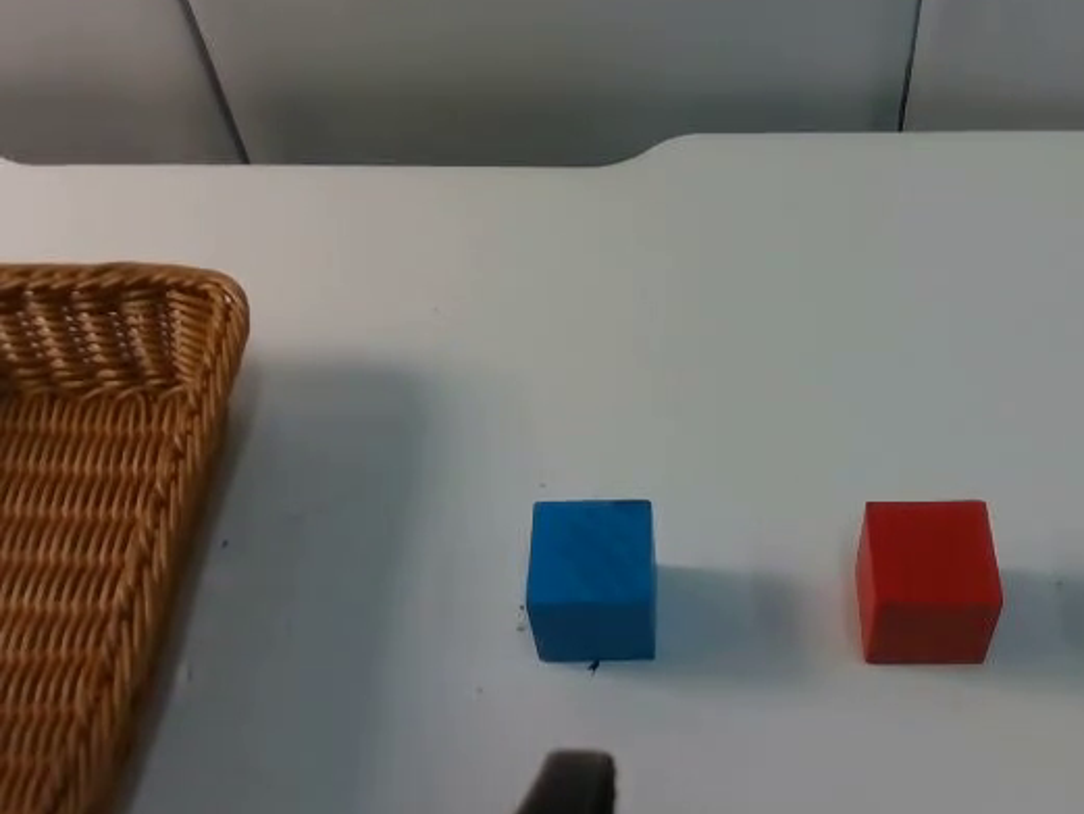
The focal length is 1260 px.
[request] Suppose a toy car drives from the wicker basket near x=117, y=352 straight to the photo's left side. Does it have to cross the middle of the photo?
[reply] No.
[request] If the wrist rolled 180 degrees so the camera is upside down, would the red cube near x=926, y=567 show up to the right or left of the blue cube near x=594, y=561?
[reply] Left.
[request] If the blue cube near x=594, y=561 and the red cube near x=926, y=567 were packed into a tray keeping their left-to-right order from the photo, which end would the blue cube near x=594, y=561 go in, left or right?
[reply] Left.
